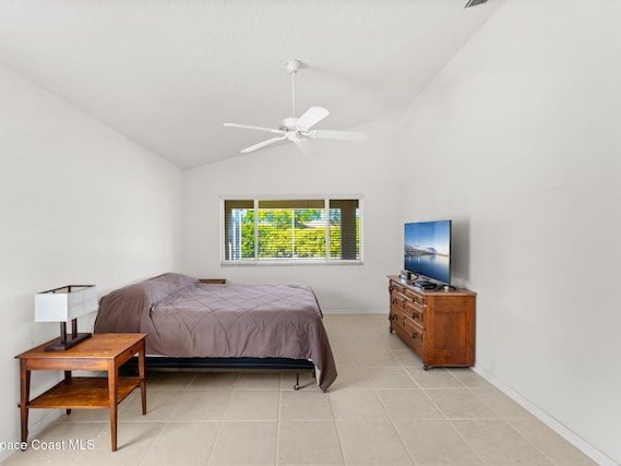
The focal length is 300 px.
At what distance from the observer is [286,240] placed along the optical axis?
17.6 ft

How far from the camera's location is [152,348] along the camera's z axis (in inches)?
107

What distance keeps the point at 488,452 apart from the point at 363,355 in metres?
1.64

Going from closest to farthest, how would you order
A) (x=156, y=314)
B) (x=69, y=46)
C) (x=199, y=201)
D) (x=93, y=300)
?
(x=69, y=46) → (x=93, y=300) → (x=156, y=314) → (x=199, y=201)

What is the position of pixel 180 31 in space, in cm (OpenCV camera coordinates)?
(-83, -129, 189)

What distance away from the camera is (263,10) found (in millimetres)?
1927

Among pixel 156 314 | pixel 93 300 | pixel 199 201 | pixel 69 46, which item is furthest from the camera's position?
pixel 199 201

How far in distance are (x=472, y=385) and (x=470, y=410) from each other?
46cm

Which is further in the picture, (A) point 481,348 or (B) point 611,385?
(A) point 481,348

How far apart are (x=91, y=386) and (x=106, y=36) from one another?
2.41 metres

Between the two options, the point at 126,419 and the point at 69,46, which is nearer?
the point at 69,46

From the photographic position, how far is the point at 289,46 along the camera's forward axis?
2.37m

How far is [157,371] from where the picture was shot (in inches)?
117

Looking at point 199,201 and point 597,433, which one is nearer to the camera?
point 597,433

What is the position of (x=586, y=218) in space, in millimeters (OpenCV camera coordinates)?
(1736, -90, 2009)

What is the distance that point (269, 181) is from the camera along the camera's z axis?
5.22 metres

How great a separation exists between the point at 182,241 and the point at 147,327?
264 cm

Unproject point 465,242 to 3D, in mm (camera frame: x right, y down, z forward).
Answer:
(1621, 103, 3286)

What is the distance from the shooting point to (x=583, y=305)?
203 centimetres

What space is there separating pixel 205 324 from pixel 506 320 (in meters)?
2.67

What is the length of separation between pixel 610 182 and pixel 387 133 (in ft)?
12.1

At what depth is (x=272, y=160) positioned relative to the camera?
521 centimetres

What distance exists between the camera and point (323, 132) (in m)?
2.64
